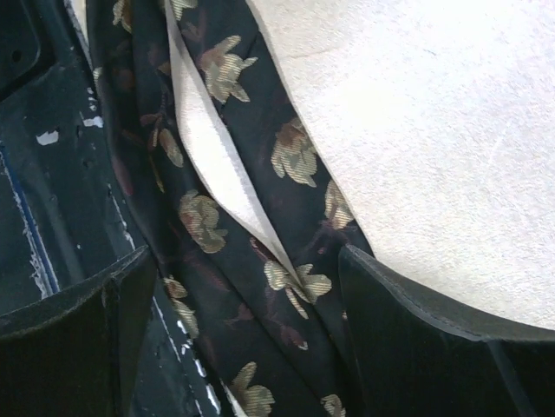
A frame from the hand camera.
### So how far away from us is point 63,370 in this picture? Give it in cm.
Approximately 7.3 cm.

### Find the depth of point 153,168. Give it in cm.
Roughly 16.7 cm from the viewpoint.

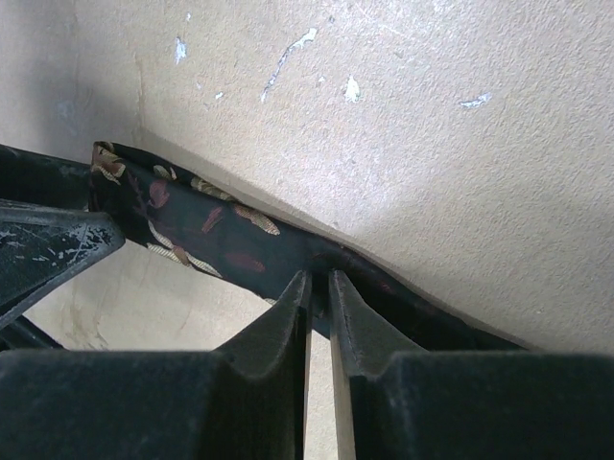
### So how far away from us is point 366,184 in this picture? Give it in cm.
Approximately 13.6 cm.

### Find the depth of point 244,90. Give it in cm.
Roughly 14.8 cm from the viewpoint.

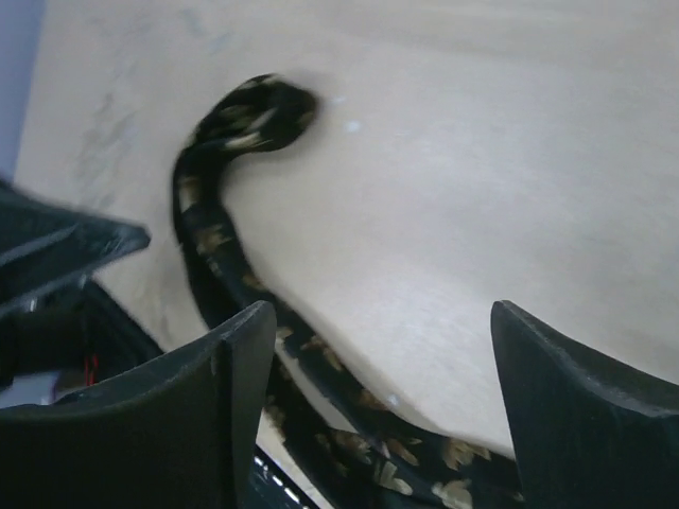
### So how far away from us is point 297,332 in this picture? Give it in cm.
Approximately 28.9 cm.

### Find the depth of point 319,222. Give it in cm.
Roughly 30.0 cm from the viewpoint.

